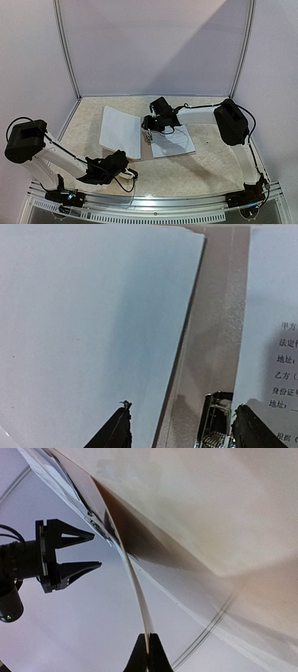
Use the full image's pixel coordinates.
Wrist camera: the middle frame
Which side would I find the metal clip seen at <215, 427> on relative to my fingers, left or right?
right
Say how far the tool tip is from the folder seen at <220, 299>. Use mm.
around 73 millimetres
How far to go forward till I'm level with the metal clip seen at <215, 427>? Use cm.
around 1.3 centimetres
